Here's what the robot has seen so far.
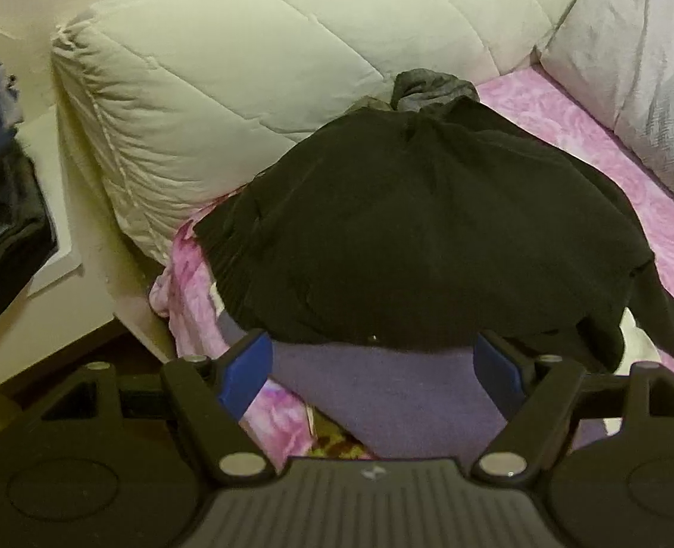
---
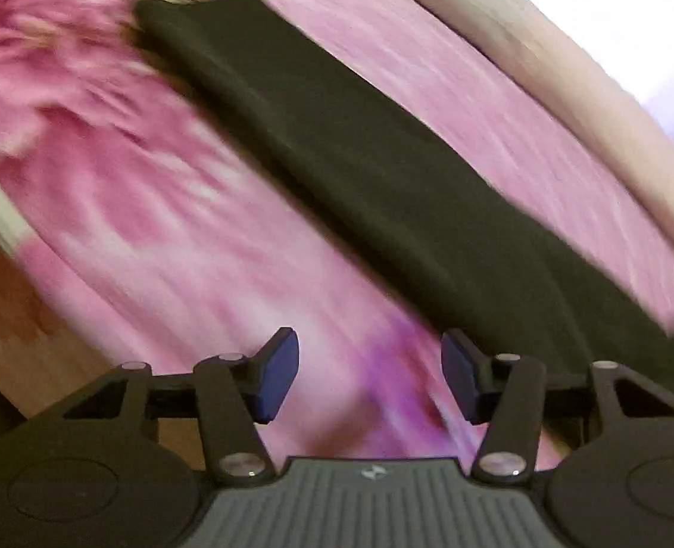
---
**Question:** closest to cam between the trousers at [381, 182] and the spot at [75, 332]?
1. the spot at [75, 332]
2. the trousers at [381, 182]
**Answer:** 1.

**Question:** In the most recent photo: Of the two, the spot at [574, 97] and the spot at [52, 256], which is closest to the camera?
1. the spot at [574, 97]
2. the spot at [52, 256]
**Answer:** 2.

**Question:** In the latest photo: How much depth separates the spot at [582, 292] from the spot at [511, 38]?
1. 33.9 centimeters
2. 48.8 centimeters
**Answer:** 1.

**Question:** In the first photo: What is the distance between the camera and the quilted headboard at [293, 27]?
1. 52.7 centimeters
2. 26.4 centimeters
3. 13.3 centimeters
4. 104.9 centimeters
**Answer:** 1.

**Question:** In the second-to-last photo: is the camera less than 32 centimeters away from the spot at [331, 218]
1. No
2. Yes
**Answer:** 1.

